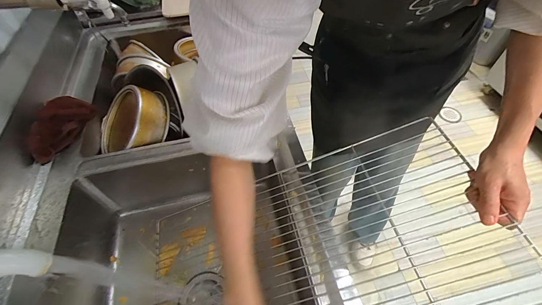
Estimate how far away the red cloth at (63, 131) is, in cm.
56.7
